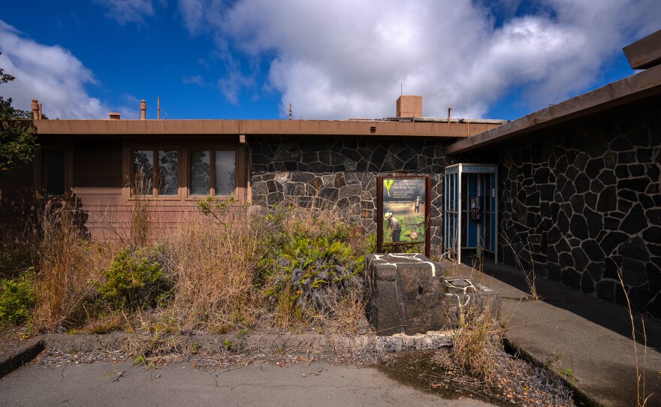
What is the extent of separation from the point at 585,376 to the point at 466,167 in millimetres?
5256

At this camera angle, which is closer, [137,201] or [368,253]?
[368,253]

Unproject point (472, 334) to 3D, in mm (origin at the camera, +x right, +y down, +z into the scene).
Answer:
(1380, 1278, 3373)

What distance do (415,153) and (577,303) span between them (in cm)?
446

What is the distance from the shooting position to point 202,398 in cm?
291

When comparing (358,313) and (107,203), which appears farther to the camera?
(107,203)

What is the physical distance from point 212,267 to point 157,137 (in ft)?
16.3

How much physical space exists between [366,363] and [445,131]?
19.1 feet

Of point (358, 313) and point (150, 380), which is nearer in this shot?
point (150, 380)

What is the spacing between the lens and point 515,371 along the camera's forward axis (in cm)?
328

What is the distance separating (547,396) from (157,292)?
4.54 m

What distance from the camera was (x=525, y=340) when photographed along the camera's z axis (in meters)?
3.66

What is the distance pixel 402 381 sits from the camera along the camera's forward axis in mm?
3199

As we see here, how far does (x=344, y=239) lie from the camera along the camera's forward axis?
206 inches

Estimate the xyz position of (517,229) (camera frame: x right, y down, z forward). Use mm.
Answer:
(3834, 530, 7078)

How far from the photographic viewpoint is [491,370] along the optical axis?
124 inches

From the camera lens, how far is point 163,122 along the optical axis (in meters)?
7.28

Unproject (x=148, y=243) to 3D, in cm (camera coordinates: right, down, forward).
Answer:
(-348, 77, 662)

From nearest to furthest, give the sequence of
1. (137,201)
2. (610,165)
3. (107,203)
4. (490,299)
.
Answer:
(490,299) → (610,165) → (137,201) → (107,203)

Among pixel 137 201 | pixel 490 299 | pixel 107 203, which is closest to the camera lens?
pixel 490 299

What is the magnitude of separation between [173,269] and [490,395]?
4064 mm

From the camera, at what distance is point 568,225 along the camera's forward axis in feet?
18.9

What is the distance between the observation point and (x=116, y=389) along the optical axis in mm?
3039
